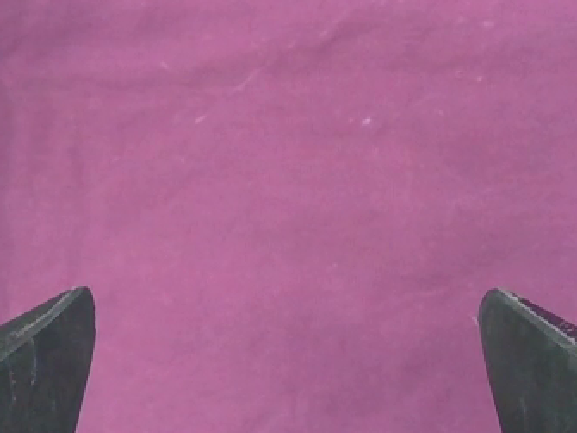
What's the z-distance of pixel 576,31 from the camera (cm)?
24.3 cm
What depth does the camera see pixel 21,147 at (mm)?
320 mm
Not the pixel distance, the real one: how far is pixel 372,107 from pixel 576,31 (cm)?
7.8 cm
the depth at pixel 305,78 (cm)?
27.5 cm
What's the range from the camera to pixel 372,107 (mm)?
267 mm
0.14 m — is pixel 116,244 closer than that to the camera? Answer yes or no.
No
